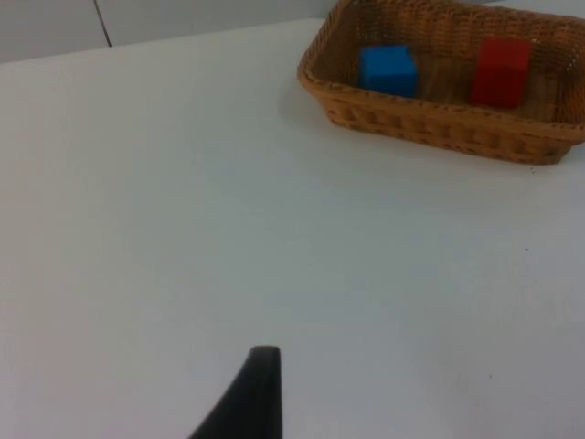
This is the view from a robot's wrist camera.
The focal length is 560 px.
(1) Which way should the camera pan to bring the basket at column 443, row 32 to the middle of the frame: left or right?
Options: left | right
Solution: right
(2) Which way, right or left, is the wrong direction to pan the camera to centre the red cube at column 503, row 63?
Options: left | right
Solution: left
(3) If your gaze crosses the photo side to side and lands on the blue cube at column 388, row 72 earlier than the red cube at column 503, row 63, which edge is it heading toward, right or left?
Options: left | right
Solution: right
